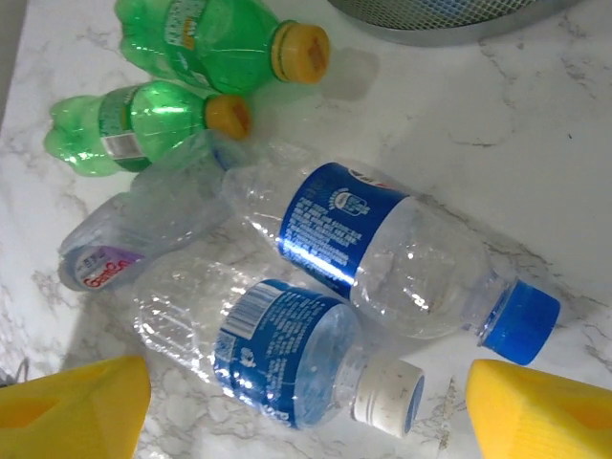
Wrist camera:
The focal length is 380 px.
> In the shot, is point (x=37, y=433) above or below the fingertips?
below
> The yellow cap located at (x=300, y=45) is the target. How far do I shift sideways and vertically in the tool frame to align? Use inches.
0.2 inches to the left / 3.1 inches up
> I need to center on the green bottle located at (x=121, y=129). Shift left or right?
left
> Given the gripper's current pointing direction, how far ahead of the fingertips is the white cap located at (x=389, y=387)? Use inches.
approximately 1.7 inches
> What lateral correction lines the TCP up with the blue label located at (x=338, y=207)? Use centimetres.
1.2 centimetres to the right
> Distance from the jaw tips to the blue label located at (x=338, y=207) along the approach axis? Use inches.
approximately 3.1 inches
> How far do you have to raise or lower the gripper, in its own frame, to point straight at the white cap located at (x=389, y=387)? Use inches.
2.0 inches down
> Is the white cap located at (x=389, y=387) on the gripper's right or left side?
right
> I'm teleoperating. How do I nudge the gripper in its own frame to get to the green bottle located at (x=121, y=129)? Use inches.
4.8 inches to the left / 1.2 inches up / 7.0 inches forward
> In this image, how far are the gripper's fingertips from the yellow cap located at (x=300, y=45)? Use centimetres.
approximately 16.8 centimetres
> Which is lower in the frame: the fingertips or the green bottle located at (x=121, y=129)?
the fingertips
